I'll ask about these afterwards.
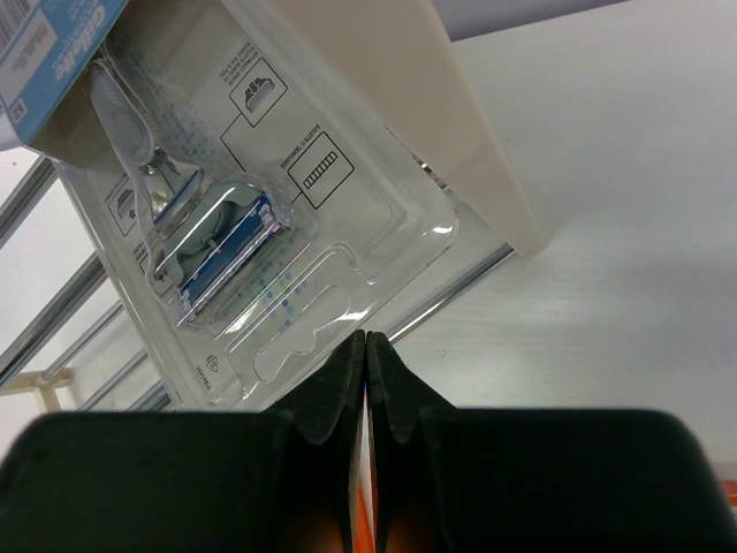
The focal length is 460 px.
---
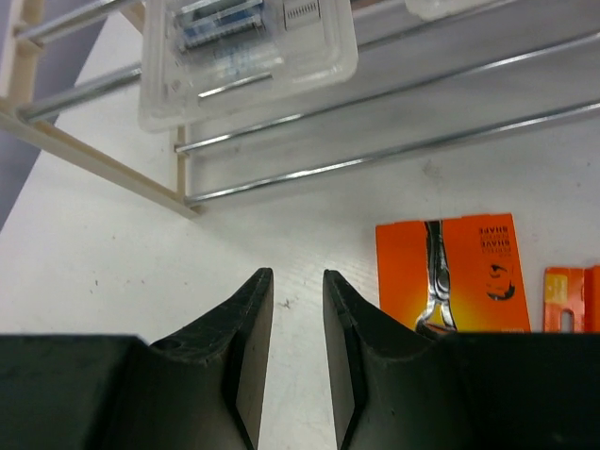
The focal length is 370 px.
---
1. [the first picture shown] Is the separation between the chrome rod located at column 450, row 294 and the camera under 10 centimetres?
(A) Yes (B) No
B
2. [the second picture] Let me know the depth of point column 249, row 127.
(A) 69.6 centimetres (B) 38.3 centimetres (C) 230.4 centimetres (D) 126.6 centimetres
B
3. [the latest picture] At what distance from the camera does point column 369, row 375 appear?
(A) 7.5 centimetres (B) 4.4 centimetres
B
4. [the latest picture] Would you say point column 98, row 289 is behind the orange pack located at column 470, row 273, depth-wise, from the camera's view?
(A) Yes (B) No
A
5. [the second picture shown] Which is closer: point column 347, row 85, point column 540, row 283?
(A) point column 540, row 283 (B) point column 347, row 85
A
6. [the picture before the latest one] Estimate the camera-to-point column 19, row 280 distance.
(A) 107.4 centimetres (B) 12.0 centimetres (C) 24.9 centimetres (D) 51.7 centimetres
D
